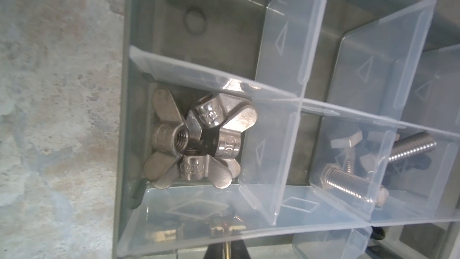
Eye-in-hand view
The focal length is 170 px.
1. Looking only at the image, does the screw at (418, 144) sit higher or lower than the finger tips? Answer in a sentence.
In the image, the screw at (418, 144) appears higher than the finger tips.
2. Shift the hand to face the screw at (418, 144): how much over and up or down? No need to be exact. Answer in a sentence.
To center the screw at (418, 144) on the tool axis, the gripper moves 0.16 m right and 0.03 m up.
